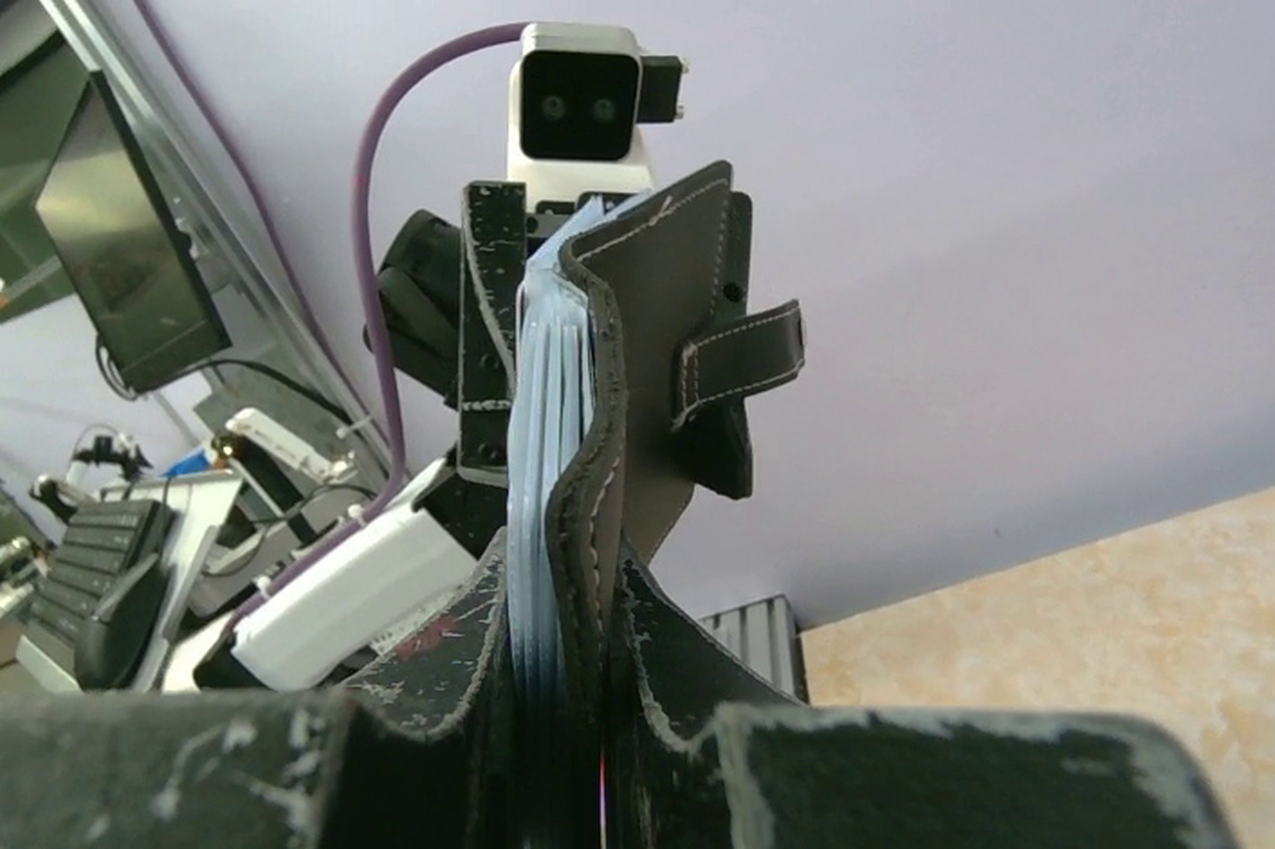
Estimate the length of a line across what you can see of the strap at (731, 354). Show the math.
Actual span ≈ 2.0 cm
Edge pixels: (721, 329), (748, 394)
Span in the image = sqrt((748 - 721)^2 + (394 - 329)^2) = 70 px
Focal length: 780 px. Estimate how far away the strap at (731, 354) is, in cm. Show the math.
Distance = focal length * actual span / span in the image = 780 * 2.0 / 70 = 22.3 cm
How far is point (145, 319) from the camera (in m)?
0.653
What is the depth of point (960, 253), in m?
0.623
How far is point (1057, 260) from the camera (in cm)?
61.3
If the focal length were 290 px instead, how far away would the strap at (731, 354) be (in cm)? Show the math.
Distance = focal length * actual span / span in the image = 290 * 2.0 / 70 = 8.3 cm
